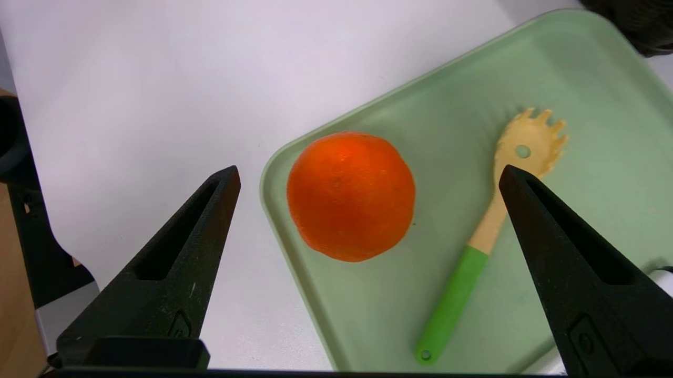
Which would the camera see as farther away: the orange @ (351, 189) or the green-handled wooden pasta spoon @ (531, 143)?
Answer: green-handled wooden pasta spoon
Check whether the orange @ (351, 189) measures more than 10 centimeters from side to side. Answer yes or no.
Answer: No
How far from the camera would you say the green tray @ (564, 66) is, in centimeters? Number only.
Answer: 24.0
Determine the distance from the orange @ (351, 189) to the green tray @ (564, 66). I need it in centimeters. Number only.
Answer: 19.2
